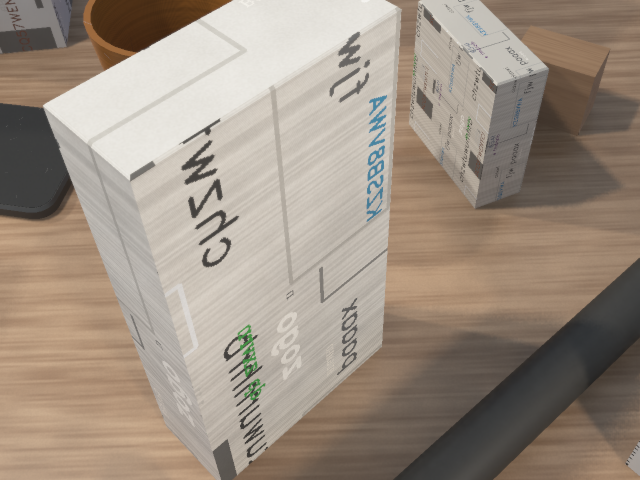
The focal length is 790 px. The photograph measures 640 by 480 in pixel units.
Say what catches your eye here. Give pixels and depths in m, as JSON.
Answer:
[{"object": "block", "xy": [567, 77], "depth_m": 0.414}]

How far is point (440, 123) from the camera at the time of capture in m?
0.408

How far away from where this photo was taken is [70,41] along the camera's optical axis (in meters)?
0.506

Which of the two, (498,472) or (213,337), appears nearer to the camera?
(213,337)

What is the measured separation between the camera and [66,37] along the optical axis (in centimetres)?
50.4

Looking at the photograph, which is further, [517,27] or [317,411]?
[517,27]

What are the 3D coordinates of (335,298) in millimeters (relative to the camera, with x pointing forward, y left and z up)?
(292, -6, -21)

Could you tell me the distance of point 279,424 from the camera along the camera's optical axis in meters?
0.319

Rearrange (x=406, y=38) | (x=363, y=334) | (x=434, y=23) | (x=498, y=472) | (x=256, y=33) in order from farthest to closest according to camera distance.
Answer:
(x=406, y=38) > (x=434, y=23) > (x=363, y=334) > (x=498, y=472) > (x=256, y=33)

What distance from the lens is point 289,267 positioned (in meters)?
0.255

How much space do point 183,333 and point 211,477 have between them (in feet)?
0.359

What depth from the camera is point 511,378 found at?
31.7cm

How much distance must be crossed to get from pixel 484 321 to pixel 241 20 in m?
0.199

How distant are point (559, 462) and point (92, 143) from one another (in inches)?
8.94

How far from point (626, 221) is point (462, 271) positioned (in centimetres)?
9.0

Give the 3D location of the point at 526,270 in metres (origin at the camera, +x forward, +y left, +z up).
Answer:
(0.379, -0.098, -0.015)

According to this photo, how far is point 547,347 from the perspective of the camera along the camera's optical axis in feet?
1.067

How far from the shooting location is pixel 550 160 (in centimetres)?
42.6
